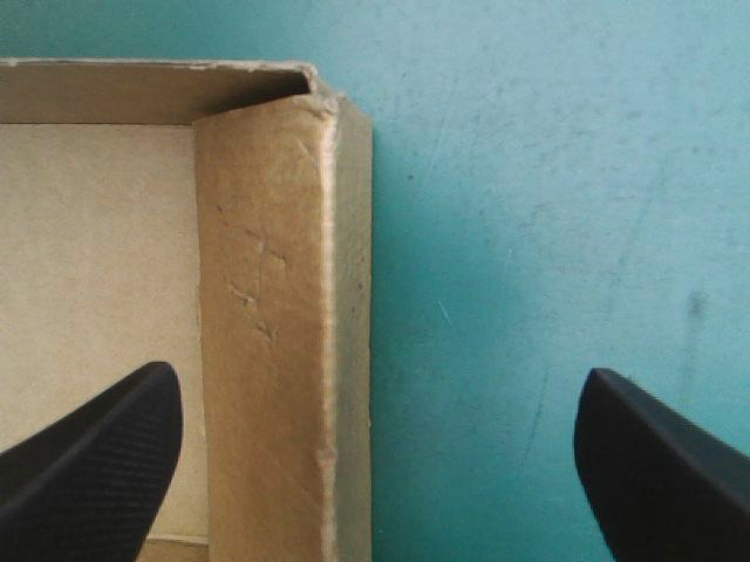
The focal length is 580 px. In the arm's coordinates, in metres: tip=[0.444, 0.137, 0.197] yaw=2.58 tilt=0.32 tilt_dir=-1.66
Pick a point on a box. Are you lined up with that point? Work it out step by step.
Box: at (185, 199)
Going straight down, the gripper lands at: (416, 312)
Offset right in the image ≈ -0.094 m
Offset up in the image ≈ 0.044 m
Image right, in the arm's axes = (cos(yaw), sin(yaw)) = (cos(2.58), sin(2.58)) = (-0.846, 0.533)
Image up, in the arm's axes = (-sin(yaw), cos(yaw)) = (-0.533, -0.846)
Move = offset right × image right + offset up × image up = -0.094 × (-0.846, 0.533) + 0.044 × (-0.533, -0.846) = (0.056, -0.087) m
New position = tip + move = (0.444, 0.137) + (0.056, -0.087) = (0.500, 0.050) m
Distance to move = √(0.056² + (-0.087)²) = 0.103 m
Lined up (within 0.02 m)? 0.103 ≥ 0.02, so no
